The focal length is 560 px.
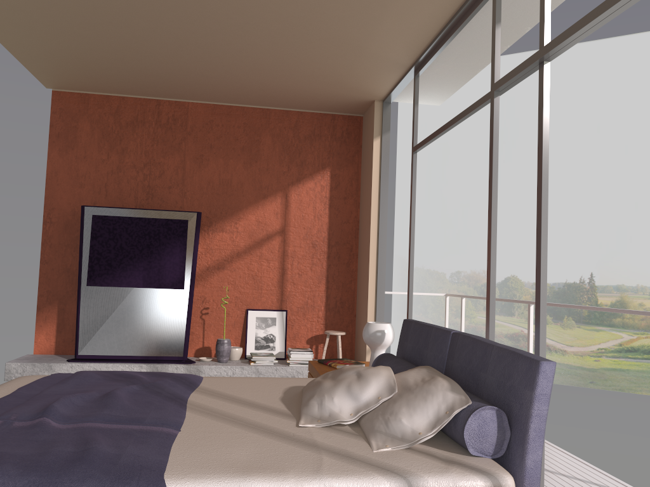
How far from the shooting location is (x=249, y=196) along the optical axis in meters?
6.44

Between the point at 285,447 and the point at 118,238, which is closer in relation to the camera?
the point at 285,447

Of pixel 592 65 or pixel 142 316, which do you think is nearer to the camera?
pixel 142 316

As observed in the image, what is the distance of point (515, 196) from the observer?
21835 mm

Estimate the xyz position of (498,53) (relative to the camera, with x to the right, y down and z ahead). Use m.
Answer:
(1.06, -1.16, 3.44)

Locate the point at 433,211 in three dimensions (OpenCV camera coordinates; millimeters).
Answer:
(4544, -1338, 23496)

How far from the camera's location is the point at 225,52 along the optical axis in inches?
196

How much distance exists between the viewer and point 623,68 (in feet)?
66.4

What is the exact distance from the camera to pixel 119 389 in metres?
2.70

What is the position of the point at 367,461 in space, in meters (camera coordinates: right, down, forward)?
(0.15, 0.76, 1.96)

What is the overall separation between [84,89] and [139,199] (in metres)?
1.33

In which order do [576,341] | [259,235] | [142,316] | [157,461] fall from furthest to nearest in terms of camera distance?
[576,341] → [259,235] → [142,316] → [157,461]

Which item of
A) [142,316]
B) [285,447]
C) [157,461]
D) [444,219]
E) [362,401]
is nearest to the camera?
[157,461]

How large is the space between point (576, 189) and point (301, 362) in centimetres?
1793

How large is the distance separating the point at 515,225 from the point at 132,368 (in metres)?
18.7

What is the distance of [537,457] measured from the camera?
77.6 inches

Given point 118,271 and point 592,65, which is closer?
point 118,271

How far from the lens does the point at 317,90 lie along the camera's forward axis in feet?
19.3

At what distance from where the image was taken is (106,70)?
18.1 ft

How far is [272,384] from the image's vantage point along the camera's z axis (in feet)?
10.8

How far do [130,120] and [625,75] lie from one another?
19.6m

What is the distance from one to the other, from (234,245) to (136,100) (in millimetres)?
1951

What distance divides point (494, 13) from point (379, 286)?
3180 mm
